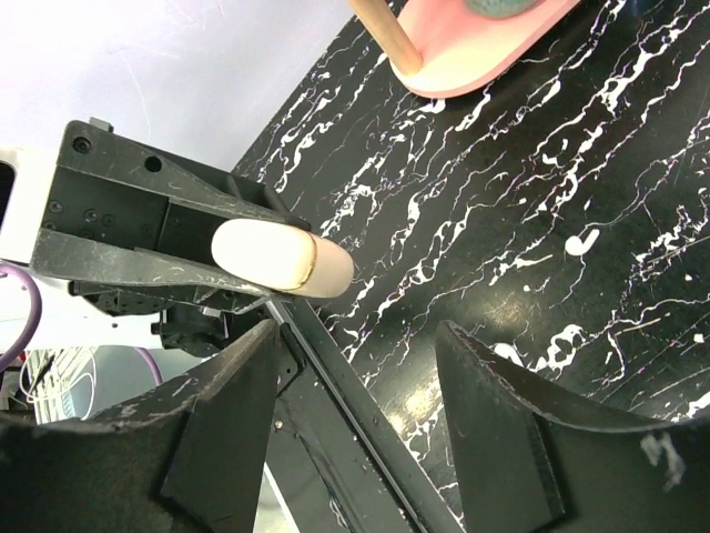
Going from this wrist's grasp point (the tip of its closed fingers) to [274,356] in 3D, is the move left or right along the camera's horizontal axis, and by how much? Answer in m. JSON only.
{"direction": "left", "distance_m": 0.025}

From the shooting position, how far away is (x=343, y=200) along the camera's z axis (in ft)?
1.858

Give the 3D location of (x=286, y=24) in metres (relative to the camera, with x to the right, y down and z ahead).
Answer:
(-0.108, -0.366, 0.642)

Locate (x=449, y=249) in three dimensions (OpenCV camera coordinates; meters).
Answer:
(0.097, -0.024, 0.468)

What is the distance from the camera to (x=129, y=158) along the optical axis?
0.198 metres

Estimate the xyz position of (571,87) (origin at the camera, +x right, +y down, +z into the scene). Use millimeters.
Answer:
(217, -188, 439)

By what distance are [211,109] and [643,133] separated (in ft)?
1.892

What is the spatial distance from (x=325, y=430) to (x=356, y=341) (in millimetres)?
106

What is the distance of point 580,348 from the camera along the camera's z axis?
1.239ft

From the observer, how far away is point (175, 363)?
2.178 feet

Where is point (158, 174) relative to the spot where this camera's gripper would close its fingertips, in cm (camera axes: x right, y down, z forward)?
(-9.0, -6.3, 4.9)

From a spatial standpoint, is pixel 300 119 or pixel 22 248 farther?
pixel 300 119

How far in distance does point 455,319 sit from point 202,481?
1.277 ft

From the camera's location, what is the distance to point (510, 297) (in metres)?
0.421

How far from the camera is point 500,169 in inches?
18.06

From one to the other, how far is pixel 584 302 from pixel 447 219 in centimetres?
16.3

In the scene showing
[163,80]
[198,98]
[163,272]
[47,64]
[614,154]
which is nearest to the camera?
[163,272]

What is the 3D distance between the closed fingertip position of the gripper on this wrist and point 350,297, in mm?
375

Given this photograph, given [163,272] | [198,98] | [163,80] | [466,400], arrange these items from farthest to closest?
[198,98]
[163,80]
[163,272]
[466,400]

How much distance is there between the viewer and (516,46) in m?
0.453

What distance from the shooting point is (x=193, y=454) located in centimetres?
7.4

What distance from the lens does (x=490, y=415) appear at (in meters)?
0.084

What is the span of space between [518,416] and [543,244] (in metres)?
0.381

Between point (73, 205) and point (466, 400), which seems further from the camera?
point (73, 205)

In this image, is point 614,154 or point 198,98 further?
point 198,98

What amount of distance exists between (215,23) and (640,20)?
512 mm

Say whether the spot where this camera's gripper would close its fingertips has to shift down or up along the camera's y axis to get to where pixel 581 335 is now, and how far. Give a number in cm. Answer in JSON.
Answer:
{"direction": "down", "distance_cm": 3.7}
